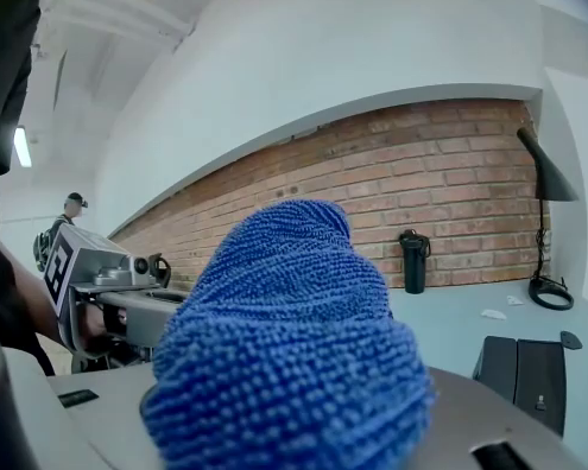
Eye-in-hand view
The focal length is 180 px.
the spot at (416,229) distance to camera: 23.2 in
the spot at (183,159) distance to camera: 32.6 in
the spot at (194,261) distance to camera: 44.1 in
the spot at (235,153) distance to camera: 29.6 in
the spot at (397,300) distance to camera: 20.5 in
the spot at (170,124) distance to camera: 33.8 in
